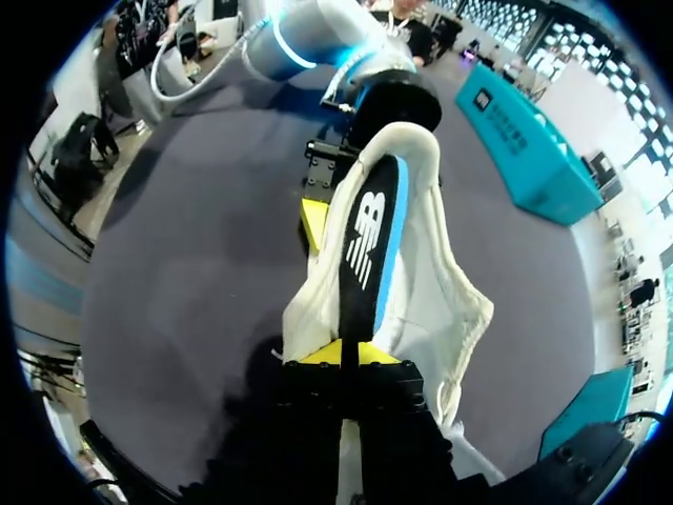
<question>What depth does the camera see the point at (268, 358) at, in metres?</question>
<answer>I'd say 0.156 m.</answer>
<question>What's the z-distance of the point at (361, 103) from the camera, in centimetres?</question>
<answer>15.3 cm from the camera.</answer>
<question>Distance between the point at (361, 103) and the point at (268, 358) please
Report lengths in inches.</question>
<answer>They're about 8.8 in apart.</answer>
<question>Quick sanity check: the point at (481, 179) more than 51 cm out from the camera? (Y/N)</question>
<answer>N.</answer>
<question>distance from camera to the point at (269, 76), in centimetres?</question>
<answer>21.7 cm, roughly.</answer>
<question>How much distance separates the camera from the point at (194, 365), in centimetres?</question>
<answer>I'd say 13.6 cm.</answer>
